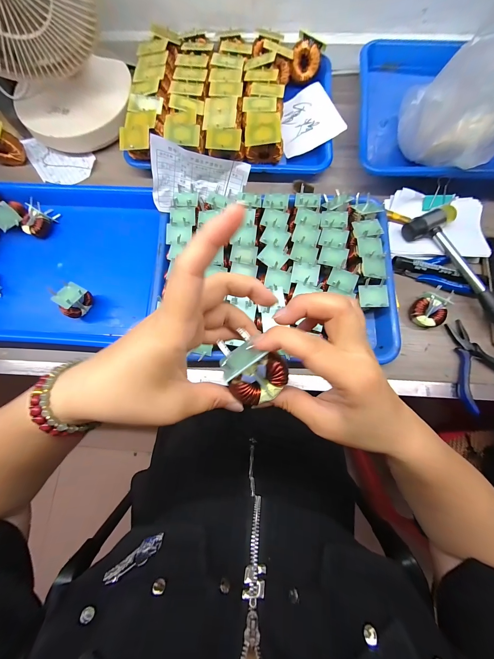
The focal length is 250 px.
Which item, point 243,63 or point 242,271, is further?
point 243,63

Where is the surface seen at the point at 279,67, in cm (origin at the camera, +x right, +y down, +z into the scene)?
(5.2, -42.7, 40.0)

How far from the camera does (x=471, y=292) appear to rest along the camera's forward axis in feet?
1.111

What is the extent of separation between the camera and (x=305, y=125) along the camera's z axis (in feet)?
1.341

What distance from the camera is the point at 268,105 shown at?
36.6cm

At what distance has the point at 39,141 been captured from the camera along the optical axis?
0.421 metres

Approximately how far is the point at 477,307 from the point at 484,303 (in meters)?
0.012

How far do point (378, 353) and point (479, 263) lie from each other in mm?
212

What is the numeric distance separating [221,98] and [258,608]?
577 mm

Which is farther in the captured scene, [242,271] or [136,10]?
[136,10]

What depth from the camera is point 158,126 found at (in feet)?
1.228

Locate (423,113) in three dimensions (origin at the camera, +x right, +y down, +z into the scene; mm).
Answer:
(213, -260, 296)

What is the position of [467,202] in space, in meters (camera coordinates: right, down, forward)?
(0.338, -0.195, 0.378)

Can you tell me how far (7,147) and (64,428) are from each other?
50.4 centimetres

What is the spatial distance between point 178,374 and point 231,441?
34.1 centimetres

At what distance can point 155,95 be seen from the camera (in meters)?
0.378

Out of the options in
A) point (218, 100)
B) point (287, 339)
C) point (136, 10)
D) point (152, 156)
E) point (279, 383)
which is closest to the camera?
point (287, 339)

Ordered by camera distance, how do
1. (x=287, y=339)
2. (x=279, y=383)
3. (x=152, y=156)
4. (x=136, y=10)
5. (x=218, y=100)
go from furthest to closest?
(x=136, y=10) → (x=218, y=100) → (x=152, y=156) → (x=279, y=383) → (x=287, y=339)

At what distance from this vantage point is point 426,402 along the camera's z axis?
0.690 meters

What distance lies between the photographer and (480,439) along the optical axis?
1.596 ft

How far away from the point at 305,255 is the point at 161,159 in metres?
0.229

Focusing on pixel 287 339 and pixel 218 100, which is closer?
pixel 287 339

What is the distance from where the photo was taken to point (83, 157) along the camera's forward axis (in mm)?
426
